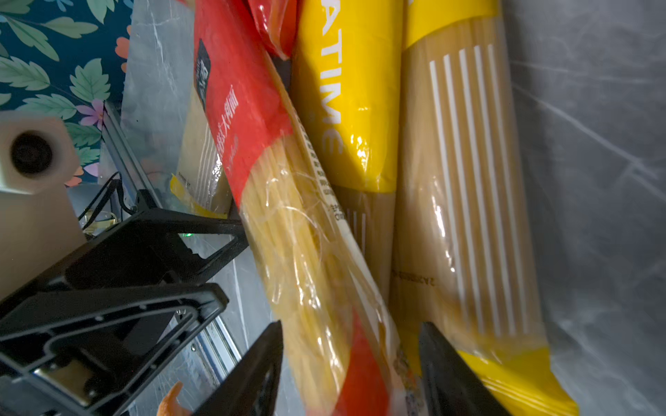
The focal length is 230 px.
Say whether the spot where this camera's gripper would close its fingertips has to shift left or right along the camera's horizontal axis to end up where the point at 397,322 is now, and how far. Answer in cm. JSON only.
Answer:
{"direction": "right", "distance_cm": 2.8}

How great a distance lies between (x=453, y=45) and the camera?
0.094 m

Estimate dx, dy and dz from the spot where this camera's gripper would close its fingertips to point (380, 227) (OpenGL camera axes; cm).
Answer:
(1.7, 3.8, -1.9)

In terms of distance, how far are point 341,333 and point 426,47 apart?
0.113 meters

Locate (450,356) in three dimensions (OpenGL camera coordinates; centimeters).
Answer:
(3.0, -4.3, -6.9)

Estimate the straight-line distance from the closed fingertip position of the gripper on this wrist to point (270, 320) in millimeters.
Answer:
161

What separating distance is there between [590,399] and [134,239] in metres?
0.269

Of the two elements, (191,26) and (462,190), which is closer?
(462,190)

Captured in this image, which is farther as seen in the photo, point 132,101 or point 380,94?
point 132,101

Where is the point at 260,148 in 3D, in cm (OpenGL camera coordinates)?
(-4.1, 2.3, -10.9)

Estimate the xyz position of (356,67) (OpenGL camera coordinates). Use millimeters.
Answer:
(4, 54, -102)

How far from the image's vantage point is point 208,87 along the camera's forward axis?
0.137 m

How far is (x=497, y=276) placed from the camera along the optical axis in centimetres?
9.6

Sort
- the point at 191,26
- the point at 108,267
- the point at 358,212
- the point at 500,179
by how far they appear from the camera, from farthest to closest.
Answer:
the point at 191,26 > the point at 108,267 > the point at 358,212 > the point at 500,179

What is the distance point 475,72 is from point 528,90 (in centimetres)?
3.4

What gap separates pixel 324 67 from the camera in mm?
112

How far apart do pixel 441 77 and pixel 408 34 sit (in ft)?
0.079

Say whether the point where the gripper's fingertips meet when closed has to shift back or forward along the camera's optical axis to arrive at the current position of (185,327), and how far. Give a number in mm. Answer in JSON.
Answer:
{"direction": "forward", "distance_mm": 23}

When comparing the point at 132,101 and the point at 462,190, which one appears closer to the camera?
the point at 462,190

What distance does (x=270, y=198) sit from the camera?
0.107 meters

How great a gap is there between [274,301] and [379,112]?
9.5cm

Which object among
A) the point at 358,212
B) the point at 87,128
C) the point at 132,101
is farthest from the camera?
the point at 87,128

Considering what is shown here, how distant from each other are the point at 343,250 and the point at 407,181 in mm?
44

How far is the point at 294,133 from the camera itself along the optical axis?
0.108 meters

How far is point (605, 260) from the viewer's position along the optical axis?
3.85 inches

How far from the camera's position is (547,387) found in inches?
3.70

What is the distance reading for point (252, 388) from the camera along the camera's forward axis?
0.220 ft
